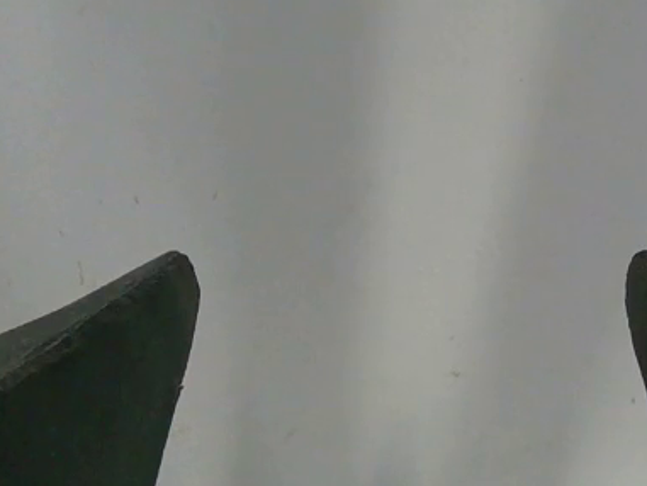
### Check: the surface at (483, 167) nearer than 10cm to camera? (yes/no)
no

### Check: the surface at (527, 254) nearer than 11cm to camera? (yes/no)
no

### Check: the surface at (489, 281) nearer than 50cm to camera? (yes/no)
yes

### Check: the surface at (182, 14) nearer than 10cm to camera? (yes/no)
no

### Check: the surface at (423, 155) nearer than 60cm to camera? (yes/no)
yes

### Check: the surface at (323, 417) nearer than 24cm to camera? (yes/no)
no

